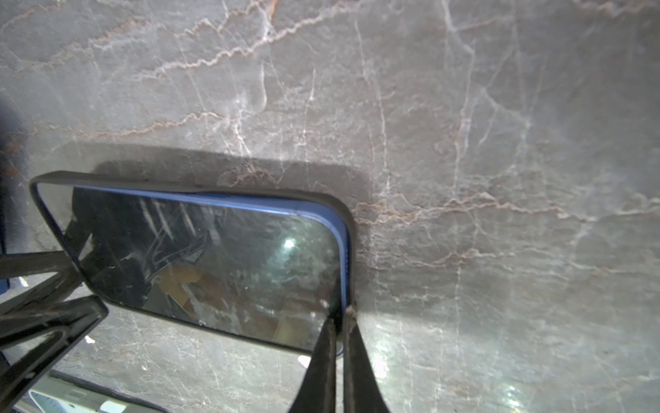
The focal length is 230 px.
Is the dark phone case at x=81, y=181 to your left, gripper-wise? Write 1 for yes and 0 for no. 1
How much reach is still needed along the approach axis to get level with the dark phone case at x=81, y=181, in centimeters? Roughly 3.7 cm ahead of the tips.
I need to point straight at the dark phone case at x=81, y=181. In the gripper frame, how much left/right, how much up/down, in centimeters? You'd move 11.5 cm to the left and 4.6 cm up.
